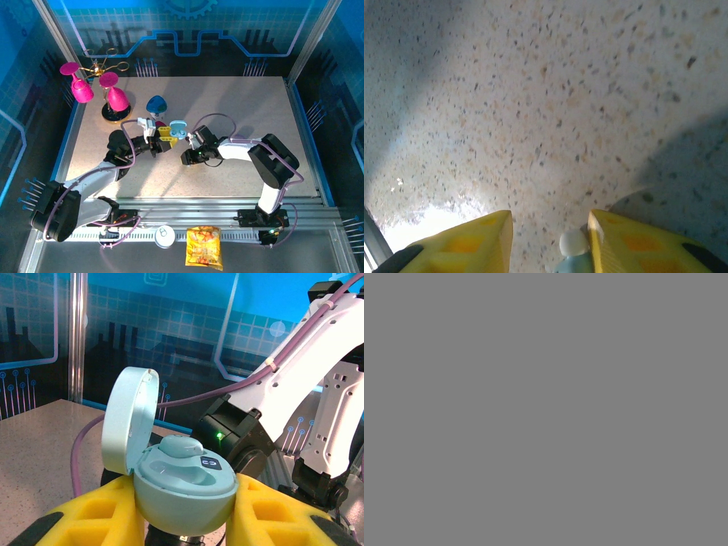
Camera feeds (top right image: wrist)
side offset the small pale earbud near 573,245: 1.0 centimeters to the right
